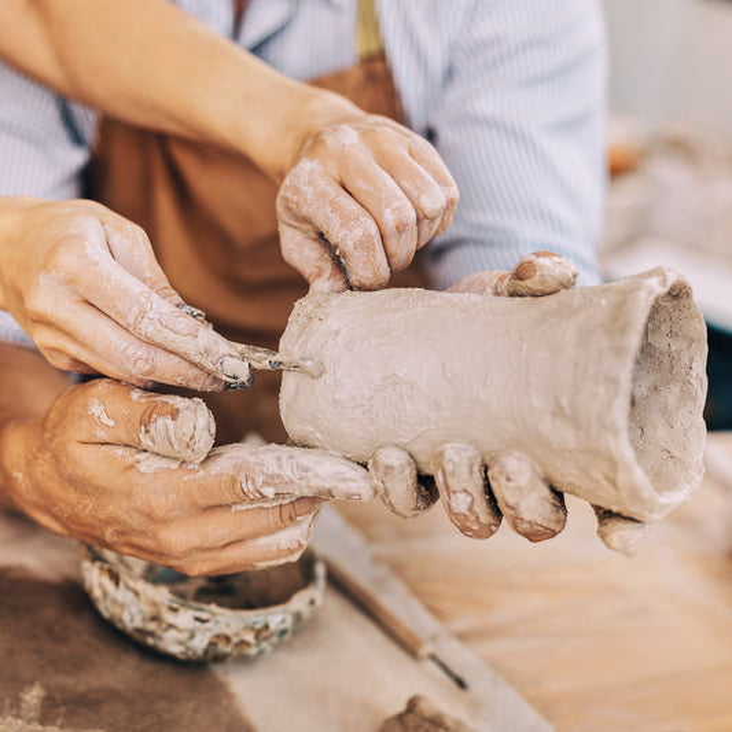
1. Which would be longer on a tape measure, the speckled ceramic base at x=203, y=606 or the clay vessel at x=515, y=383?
the clay vessel
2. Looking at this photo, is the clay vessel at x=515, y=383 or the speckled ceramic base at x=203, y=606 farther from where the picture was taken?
the speckled ceramic base
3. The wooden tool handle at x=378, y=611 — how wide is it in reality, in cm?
around 0.9 cm
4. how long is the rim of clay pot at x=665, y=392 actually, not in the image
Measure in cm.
around 9.9 cm
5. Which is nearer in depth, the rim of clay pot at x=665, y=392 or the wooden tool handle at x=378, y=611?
the rim of clay pot
